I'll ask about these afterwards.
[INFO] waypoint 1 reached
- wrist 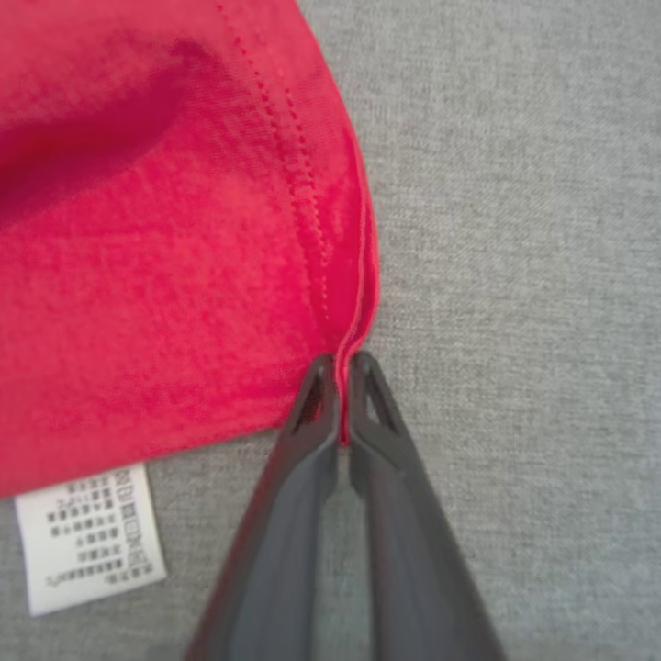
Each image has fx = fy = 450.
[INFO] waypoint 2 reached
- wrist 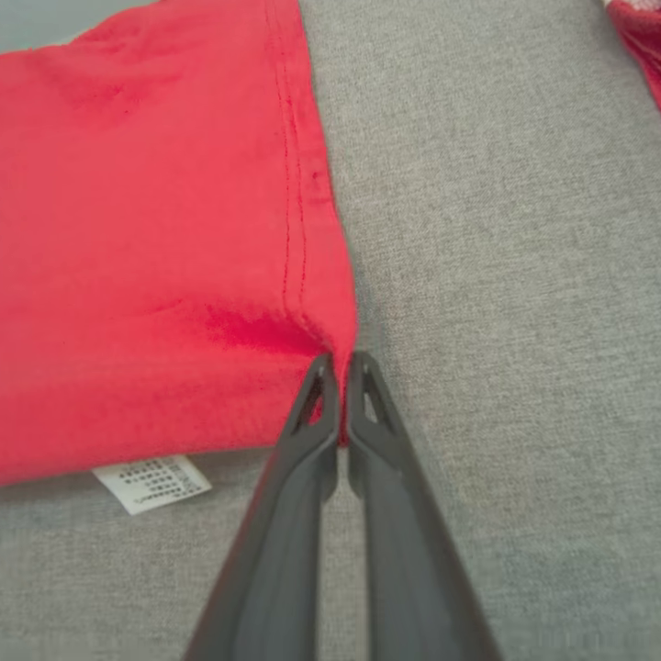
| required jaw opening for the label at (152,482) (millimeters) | 16 |
